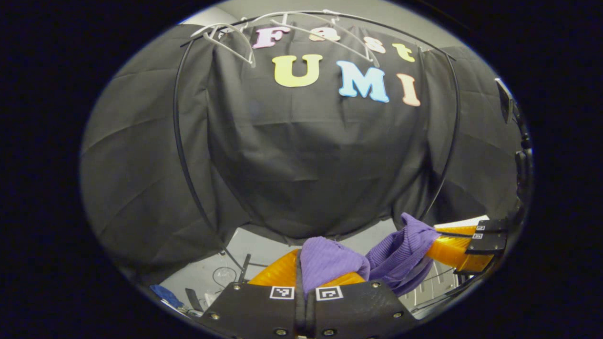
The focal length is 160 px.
pixel column 242, row 105 depth estimate (centimetres) = 78.8
pixel column 328, row 107 depth from viewpoint (centimetres) = 72.8
3D distance between pixel column 328, row 107 and pixel column 307, row 97 (centimetres) = 12.7
pixel column 347, row 70 distance from viewpoint (centimetres) = 67.7
camera range to pixel column 360, row 231 (centimetres) = 98.3
